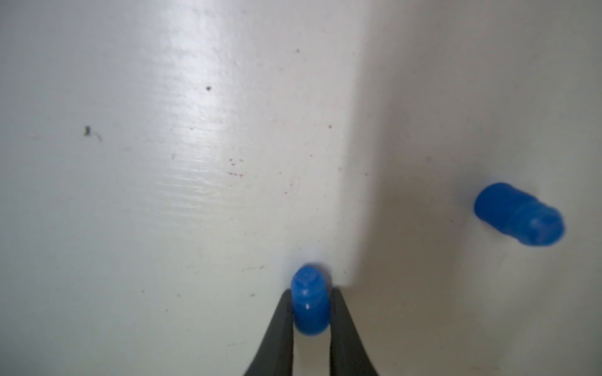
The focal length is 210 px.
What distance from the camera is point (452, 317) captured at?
4.34 inches

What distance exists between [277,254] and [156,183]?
0.052 metres

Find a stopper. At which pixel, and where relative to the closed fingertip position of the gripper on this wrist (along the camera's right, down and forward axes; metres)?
(309, 304), offset (0.001, -0.008, -0.015)

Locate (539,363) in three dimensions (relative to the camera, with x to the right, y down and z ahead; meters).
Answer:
(0.143, 0.103, 0.130)

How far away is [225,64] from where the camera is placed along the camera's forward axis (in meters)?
0.064

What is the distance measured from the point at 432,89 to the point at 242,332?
0.128m

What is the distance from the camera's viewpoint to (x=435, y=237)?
0.091 metres

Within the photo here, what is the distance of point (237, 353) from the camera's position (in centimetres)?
11.1

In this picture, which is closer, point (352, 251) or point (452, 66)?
point (452, 66)

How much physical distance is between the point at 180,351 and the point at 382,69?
14.9 cm

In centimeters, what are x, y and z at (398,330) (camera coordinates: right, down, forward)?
(4.8, 7.2, 11.1)

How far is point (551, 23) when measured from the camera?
65 mm

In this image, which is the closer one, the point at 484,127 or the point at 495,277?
the point at 484,127

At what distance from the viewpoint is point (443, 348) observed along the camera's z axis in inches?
4.69

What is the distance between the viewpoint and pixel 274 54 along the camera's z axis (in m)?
0.063

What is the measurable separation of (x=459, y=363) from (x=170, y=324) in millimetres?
162

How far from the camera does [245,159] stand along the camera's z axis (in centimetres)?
7.4
